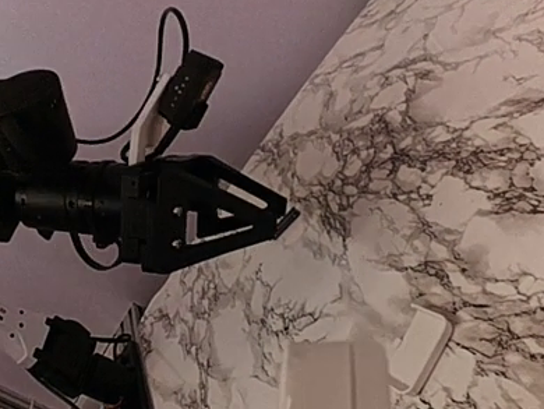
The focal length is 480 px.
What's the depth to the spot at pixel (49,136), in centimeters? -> 30.1 centimeters.
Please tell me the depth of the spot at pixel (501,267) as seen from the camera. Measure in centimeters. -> 27.3 centimeters.
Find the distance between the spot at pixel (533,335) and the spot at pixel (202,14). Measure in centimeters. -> 70.4 centimeters.
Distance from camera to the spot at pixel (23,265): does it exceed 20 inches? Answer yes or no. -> Yes.
